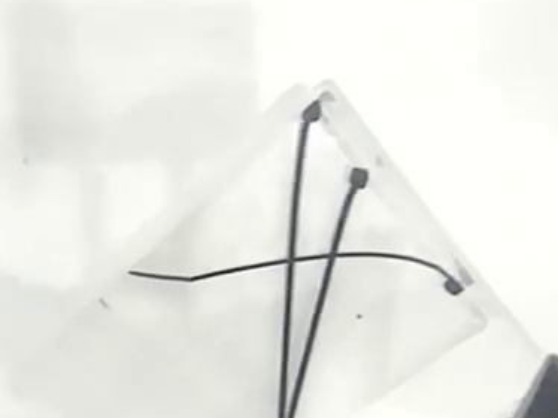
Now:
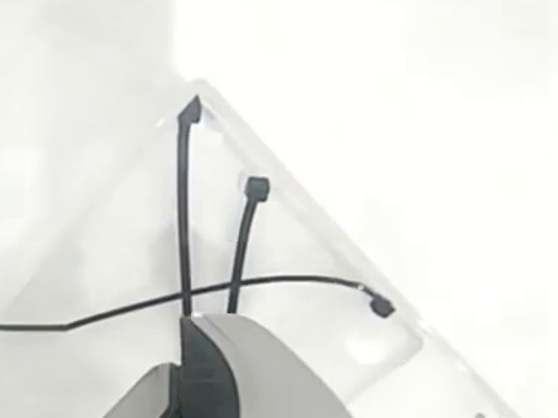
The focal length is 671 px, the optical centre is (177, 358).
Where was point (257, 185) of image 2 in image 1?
[358, 175]
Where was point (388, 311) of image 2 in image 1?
[458, 290]
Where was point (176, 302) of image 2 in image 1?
[282, 266]
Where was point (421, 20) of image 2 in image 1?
[504, 50]
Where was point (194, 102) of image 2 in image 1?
[316, 103]
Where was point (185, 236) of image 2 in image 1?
[296, 213]
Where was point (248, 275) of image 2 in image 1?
[343, 249]
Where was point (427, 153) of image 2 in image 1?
[502, 158]
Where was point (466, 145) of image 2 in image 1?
[535, 154]
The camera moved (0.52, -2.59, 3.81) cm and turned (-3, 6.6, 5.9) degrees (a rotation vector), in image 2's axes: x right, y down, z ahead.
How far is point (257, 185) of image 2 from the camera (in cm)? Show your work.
Same point in image 1: (358, 175)
Lens distortion: small
Corrected for the turn = (358, 175) rotated by (3, -6.6, -5.9) degrees = (258, 128)
Disparity in y = 128 − 185 = -57 px
Pixels from centre = 128 − 358 = -230 px
Depth = (focal length × move down − pixels from centre × move ahead) / disparity = (671 × (-2.59) − (-230) × 3.81) / (-57) = (-1737.89 − (-876.3)) / (-57) = -861.59 / (-57) = 15.1 cm
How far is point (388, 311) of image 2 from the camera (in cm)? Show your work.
Same point in image 1: (458, 290)
Lens distortion: small
Corrected for the turn = (458, 290) rotated by (3, -6.6, -5.9) degrees = (363, 234)
Disparity in y = 234 − 311 = -77 px
Pixels from centre = 234 − 358 = -124 px
Depth = (focal length × move down − pixels from centre × move ahead) / disparity = (671 × (-2.59) − (-124) × 3.81) / (-77) = (-1737.89 − (-472.44)) / (-77) = -1265.45 / (-77) = 16.4 cm
